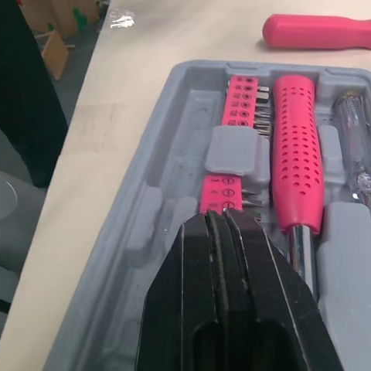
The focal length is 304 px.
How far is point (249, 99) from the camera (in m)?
0.17
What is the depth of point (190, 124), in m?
0.18
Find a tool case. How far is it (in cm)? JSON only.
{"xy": [172, 147], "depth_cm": 16.8}
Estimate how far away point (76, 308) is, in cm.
10.1
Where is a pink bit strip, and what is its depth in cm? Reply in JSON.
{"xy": [222, 190], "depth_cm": 12.7}
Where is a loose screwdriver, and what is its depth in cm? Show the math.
Position in the image: (322, 32)
Opposite edges: (353, 47), (354, 20)
Apparent size = √((354 - 353)² + (47 - 20)²) = 27 px
Physical size ≈ 2.0 cm
Distance = focal length · physical size / apparent size = 304 · 2.0 / 27 = 22.5 cm
